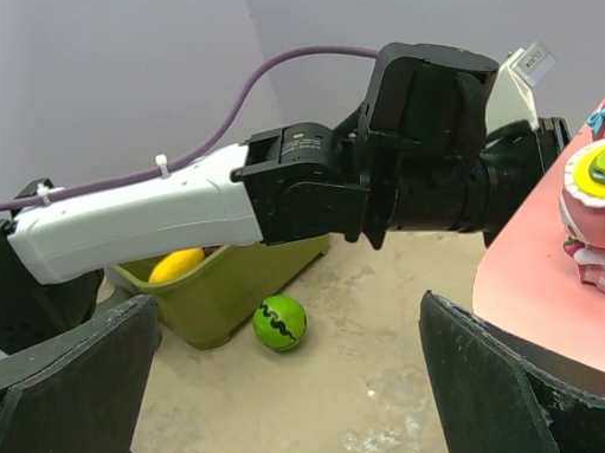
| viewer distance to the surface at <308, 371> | 663 millimeters |
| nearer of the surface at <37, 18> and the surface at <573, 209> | the surface at <573, 209> |
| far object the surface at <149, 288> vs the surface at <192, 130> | the surface at <192, 130> |
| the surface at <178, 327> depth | 734 millimeters |
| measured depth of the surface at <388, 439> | 546 millimeters |
